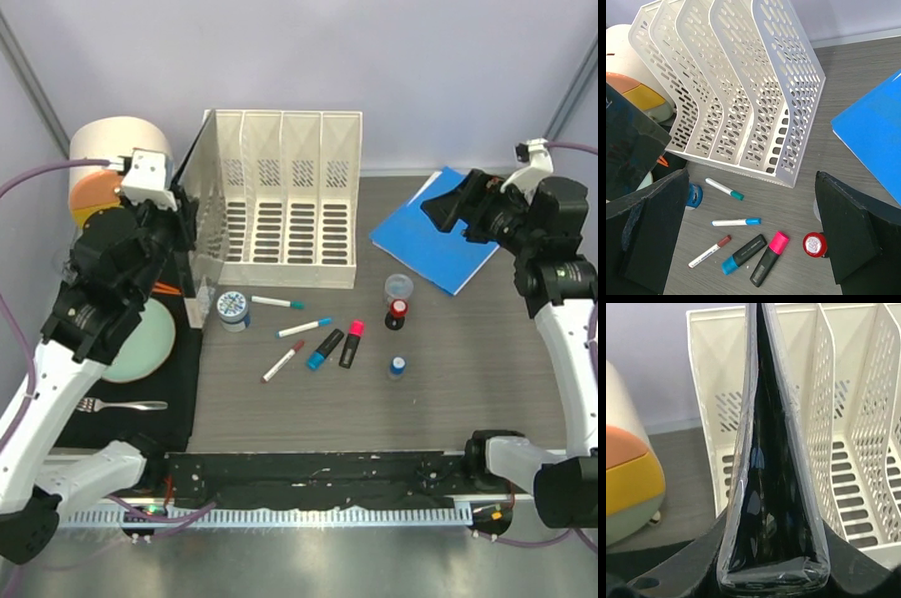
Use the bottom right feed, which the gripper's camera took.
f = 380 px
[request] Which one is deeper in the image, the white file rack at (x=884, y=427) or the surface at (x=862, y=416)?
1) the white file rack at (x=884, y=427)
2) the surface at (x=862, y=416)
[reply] 2)
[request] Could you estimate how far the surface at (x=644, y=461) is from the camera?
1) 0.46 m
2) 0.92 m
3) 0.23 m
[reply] 1)
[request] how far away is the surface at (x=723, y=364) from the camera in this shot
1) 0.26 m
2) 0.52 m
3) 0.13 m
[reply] 2)
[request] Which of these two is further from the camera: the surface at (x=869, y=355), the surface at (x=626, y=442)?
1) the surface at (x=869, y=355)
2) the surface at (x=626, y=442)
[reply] 1)
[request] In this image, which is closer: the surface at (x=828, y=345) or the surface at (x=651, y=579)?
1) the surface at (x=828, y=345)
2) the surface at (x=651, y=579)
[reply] 2)
